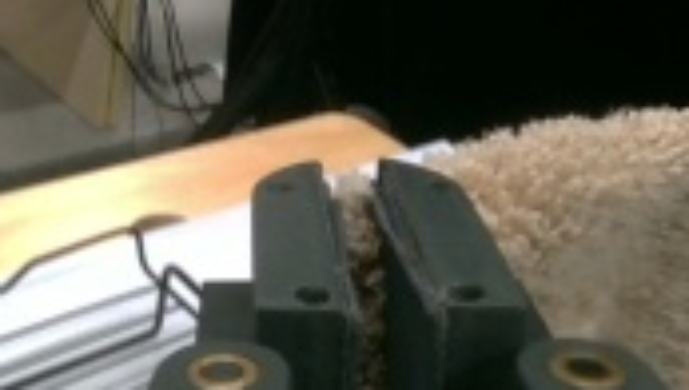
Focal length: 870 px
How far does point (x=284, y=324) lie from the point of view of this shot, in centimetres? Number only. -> 7.8
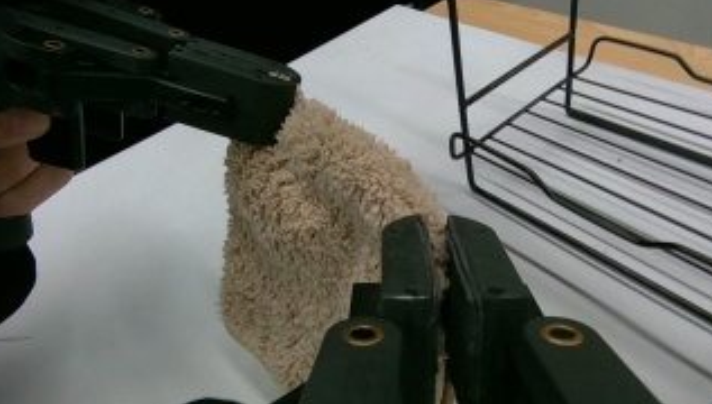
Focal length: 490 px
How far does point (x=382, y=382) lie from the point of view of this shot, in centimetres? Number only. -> 6.0
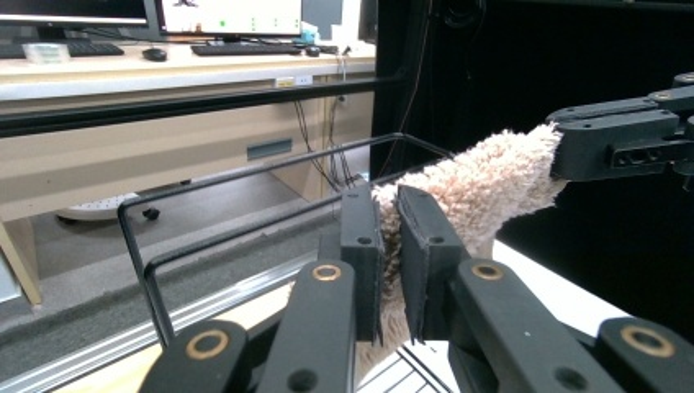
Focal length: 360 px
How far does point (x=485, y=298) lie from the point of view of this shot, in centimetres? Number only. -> 6.1
